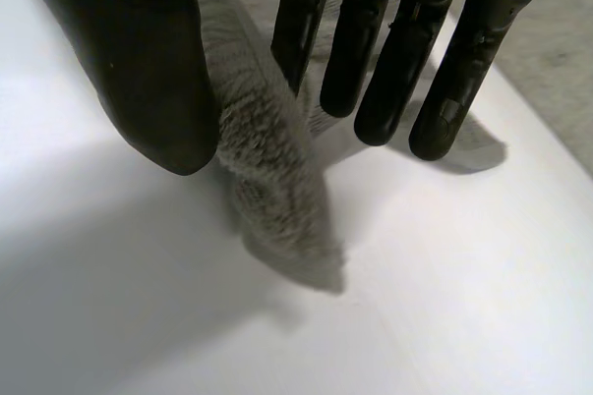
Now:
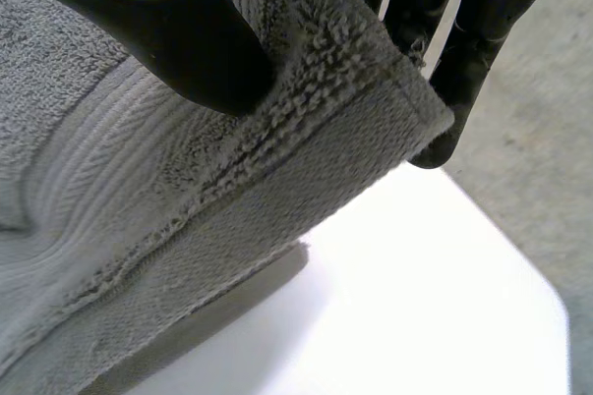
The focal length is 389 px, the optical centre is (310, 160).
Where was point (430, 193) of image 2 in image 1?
[587, 202]
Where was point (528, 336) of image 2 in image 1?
out of view
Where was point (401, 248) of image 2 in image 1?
[584, 266]
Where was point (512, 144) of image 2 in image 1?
out of view
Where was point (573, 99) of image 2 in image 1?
out of view
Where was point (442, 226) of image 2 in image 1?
out of view
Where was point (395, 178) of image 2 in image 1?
[555, 182]
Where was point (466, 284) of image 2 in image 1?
out of view
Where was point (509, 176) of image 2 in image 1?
out of view
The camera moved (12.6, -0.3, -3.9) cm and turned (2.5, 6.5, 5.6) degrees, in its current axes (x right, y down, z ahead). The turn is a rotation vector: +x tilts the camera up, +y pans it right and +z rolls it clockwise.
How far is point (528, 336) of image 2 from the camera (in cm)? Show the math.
In image 1: out of view, so can't triangulate
Depth by eye ~ 46.0 cm
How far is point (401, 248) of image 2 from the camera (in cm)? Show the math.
In image 1: (584, 266)
Lens distortion: small
Corrected for the turn = (584, 266) rotated by (-2.5, -6.5, -5.6) degrees = (534, 253)
Disparity in x = 534 - 401 = 133 px
Pixels from centre = 534 - 310 = 224 px
Depth = (focal length * move right - pixels from centre * move ahead) / disparity = (389 * 12.6 - 224 * (-3.9)) / 133 = (4901.4 - (-873.6)) / 133 = 5775 / 133 = 43.4 cm
